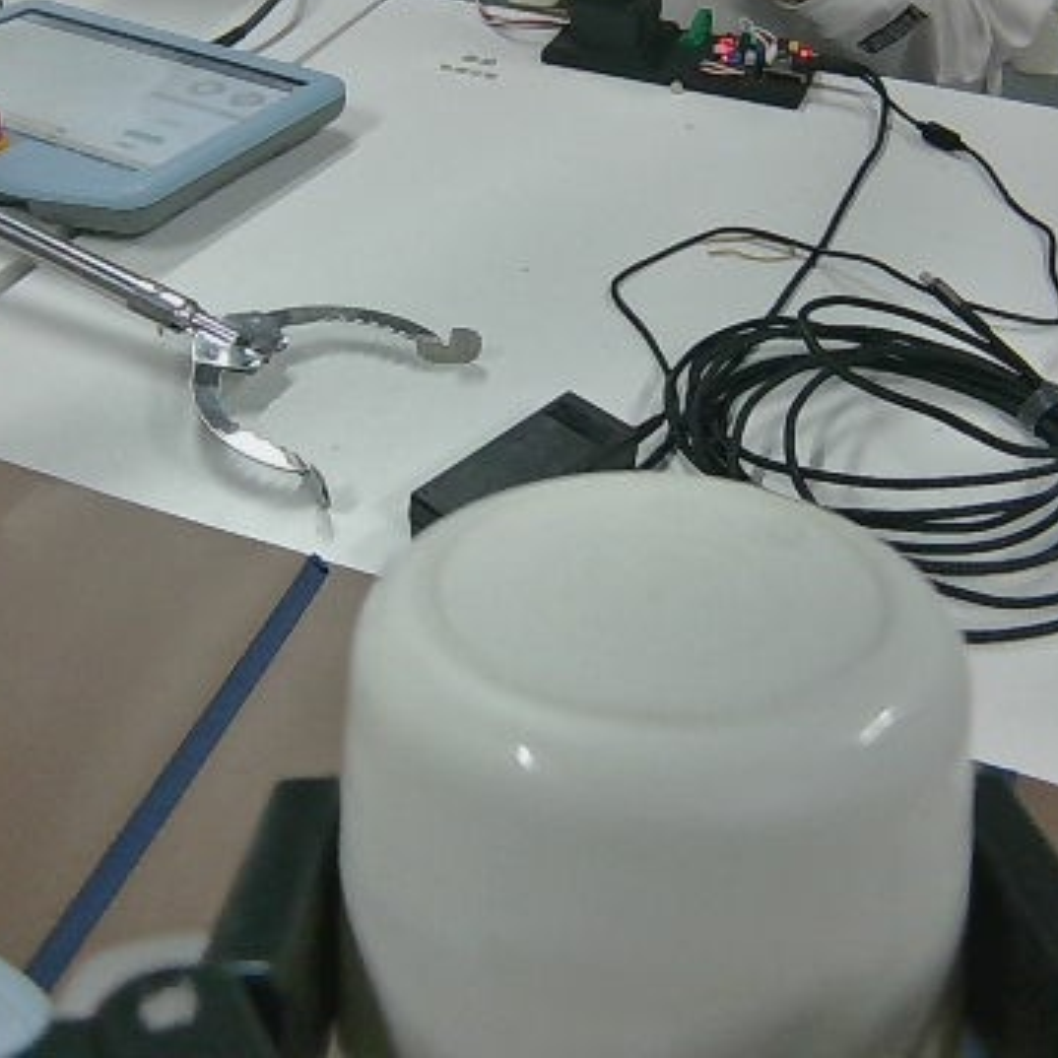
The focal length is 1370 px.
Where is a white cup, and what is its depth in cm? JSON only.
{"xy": [657, 725], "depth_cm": 10.9}
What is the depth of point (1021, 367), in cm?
71.0
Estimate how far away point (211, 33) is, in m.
1.05
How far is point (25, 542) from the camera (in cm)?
49.6
